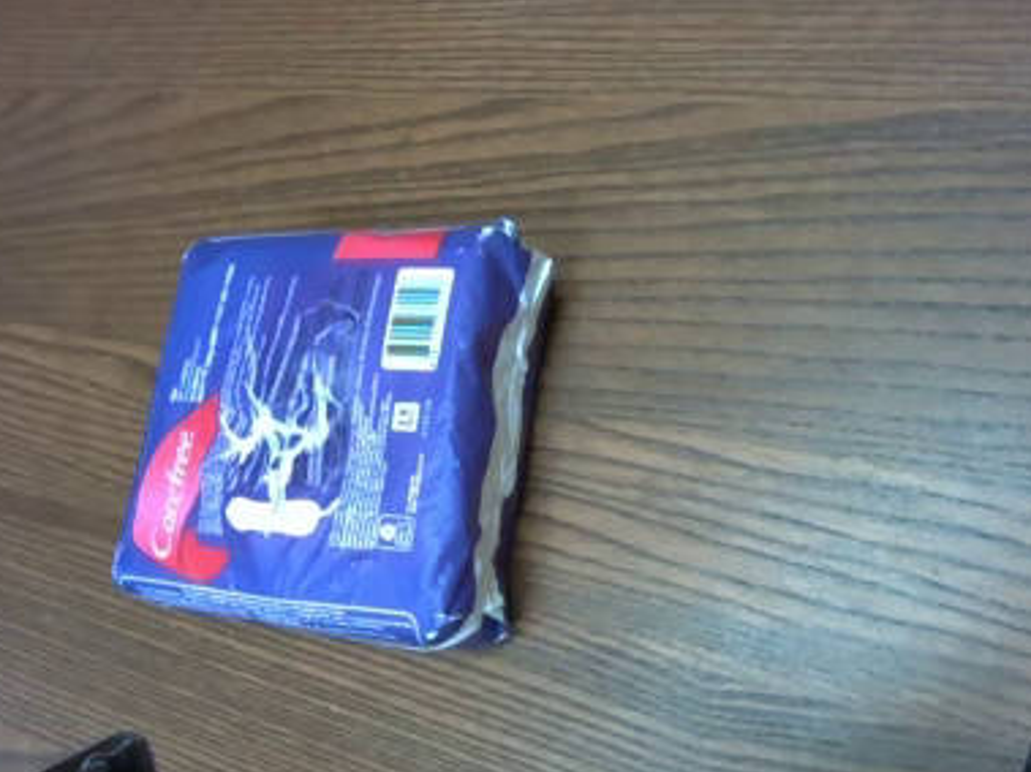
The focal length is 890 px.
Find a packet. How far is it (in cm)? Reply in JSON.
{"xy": [333, 425], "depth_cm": 26.4}
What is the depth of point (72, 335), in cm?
39.0
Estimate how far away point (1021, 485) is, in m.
0.256
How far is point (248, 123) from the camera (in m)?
0.384
